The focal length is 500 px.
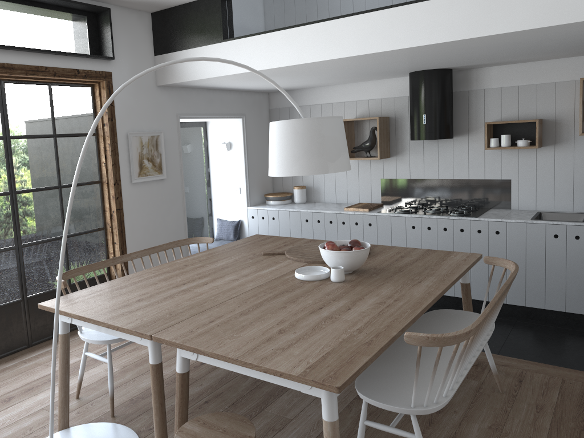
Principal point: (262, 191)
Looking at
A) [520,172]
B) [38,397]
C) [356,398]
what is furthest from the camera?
[520,172]

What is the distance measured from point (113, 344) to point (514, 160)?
159 inches

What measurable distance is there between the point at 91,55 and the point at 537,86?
4040 millimetres

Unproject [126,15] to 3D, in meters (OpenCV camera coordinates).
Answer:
(-1.26, -1.63, 4.63)

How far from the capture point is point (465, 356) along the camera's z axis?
6.98ft

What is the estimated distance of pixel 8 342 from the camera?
13.0 ft

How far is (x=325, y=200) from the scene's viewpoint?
6162 mm

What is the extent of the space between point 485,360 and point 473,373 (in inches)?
9.4

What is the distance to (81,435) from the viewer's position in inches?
110

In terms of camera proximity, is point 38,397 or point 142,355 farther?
point 142,355

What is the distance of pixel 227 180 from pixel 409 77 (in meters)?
2.50

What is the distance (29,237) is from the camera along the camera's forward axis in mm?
4089

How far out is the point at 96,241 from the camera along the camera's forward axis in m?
4.60

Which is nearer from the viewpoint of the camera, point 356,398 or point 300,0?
point 356,398

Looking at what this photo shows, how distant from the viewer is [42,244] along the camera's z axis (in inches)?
164

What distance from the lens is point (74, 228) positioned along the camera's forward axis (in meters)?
4.41

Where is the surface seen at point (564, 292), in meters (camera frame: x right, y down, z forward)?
(2.55, 0.85, 4.26)

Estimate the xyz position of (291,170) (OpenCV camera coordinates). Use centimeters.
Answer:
(15, -11, 257)

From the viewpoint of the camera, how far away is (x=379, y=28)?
356cm

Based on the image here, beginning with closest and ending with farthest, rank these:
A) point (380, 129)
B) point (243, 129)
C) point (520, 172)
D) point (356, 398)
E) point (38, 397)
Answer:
point (356, 398)
point (38, 397)
point (520, 172)
point (380, 129)
point (243, 129)

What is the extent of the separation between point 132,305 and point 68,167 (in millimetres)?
2103

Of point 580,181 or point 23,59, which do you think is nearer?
point 23,59

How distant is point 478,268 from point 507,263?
1.84 meters
